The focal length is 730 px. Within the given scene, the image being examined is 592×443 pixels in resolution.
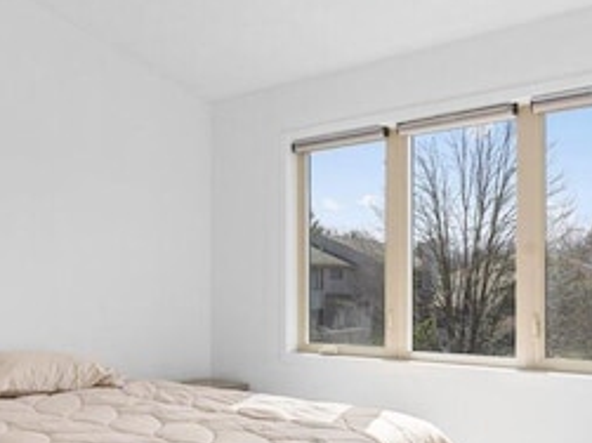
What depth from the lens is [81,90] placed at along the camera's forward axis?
14.1ft

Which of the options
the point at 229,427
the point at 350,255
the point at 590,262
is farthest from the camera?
the point at 350,255

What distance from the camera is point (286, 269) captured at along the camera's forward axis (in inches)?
179

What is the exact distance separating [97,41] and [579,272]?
2991 mm

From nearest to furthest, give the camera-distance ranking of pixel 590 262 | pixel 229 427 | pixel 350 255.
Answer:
pixel 229 427 < pixel 590 262 < pixel 350 255

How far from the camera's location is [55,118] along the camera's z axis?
4.15 metres

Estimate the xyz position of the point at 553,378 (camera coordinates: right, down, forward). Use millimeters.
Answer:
(1199, 743, 3413)

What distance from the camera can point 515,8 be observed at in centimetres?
349

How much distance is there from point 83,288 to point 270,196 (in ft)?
4.24

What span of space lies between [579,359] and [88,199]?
281 cm

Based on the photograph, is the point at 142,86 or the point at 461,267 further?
the point at 142,86

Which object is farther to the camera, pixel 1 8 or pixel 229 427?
pixel 1 8

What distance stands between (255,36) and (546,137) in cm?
164

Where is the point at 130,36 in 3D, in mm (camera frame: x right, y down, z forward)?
(-981, -1078, 4346)

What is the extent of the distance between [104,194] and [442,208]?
1.98 meters

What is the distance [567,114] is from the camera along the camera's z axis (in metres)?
3.63

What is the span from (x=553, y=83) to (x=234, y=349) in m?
2.51

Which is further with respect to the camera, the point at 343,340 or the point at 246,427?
the point at 343,340

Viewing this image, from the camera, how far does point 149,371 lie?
4.49 meters

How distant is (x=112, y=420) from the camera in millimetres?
2882

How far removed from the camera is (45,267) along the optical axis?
402cm

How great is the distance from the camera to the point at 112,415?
2969mm

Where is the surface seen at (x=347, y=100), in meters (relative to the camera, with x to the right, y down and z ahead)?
(0.29, -0.69, 4.30)
